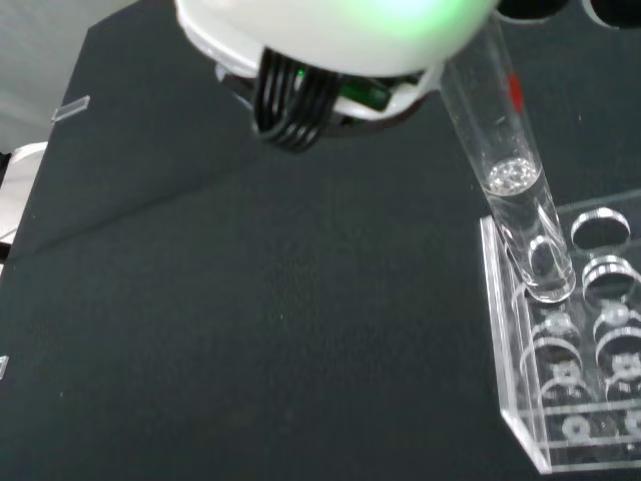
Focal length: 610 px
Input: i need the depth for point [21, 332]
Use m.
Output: about 0.471 metres
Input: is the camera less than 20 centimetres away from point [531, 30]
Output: no
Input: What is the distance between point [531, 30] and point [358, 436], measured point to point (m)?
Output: about 0.277 metres
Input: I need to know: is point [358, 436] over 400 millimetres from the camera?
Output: no
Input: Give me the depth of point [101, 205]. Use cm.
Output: about 51.5 centimetres
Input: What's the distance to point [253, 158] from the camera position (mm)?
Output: about 458 millimetres
